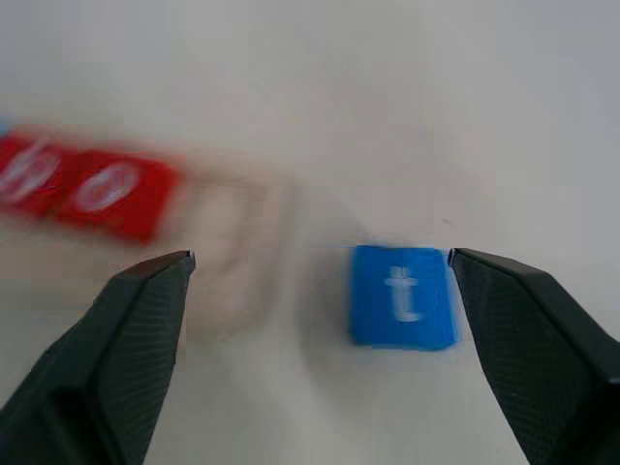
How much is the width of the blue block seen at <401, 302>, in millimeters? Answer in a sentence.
The true width of the blue block seen at <401, 302> is 31 millimeters.
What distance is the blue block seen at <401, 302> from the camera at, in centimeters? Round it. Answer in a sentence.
Relative to the camera, the blue block seen at <401, 302> sits at a depth of 12 centimeters.
